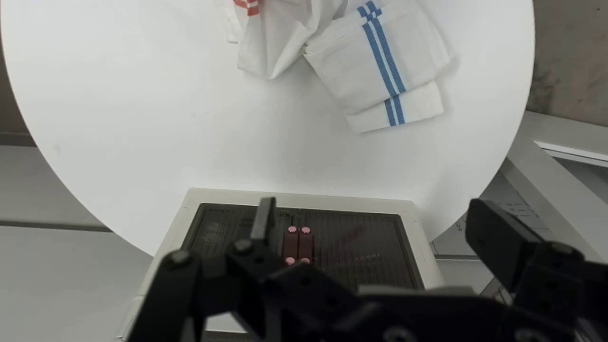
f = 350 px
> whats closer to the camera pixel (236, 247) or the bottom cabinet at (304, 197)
pixel (236, 247)
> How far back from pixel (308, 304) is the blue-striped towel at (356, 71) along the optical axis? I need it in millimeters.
447 mm
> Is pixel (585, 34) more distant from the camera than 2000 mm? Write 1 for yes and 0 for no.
0
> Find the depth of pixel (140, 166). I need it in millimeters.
718 mm
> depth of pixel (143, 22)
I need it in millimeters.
566 mm
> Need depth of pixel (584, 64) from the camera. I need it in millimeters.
1328 mm
